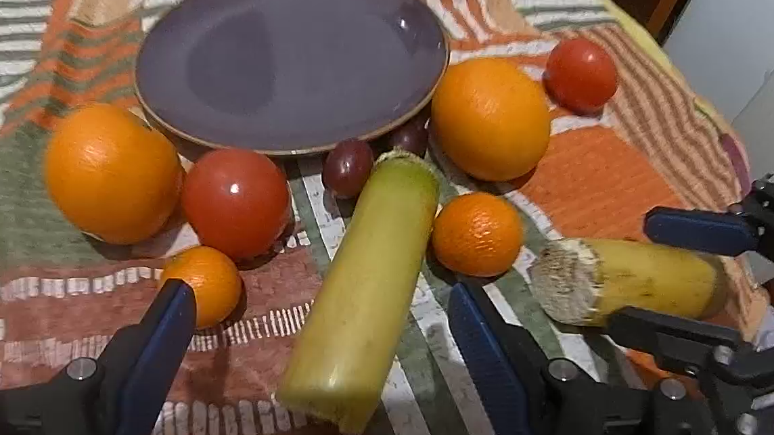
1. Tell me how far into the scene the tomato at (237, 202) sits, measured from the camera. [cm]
approximately 15.6 cm
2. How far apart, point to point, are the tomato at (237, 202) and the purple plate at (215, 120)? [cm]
approximately 7.0 cm
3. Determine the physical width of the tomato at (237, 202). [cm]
approximately 4.6 cm
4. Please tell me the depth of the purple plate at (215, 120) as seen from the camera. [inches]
approximately 8.2 in
